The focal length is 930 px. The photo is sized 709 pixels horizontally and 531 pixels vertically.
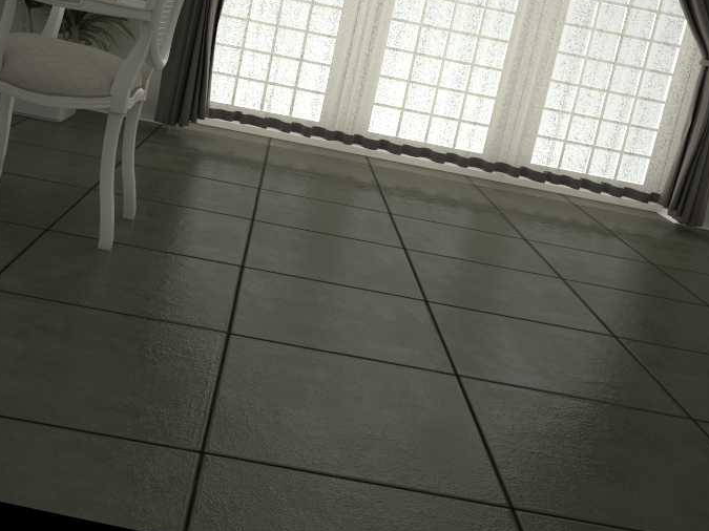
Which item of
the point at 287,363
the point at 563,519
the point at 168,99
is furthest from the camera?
the point at 168,99

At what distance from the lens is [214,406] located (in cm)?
193

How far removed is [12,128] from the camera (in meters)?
4.17

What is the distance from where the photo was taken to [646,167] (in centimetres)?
532

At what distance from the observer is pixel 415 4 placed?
5.05 m

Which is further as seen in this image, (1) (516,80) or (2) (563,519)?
(1) (516,80)

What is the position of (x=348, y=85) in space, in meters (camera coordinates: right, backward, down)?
(-0.03, -5.14, -1.01)

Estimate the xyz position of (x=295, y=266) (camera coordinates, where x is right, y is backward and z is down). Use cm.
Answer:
(-19, -302, 0)

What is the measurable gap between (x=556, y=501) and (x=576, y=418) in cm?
46

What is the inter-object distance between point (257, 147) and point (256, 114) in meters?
0.20

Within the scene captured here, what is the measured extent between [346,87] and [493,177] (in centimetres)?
111

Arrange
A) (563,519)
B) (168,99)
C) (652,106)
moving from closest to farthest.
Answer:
(563,519) → (168,99) → (652,106)

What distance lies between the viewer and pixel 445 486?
183 cm

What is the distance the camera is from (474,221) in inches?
170

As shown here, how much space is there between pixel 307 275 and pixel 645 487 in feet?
4.15

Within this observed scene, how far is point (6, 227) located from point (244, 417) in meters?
1.26

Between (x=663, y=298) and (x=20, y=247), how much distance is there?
2378mm

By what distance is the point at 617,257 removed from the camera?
4205mm

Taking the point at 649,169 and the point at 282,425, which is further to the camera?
the point at 649,169

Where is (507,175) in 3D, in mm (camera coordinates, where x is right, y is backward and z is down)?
(922, -5614, -543)

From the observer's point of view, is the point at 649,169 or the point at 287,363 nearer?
the point at 287,363

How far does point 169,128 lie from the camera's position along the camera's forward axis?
16.6ft

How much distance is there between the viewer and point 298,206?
3.87 metres
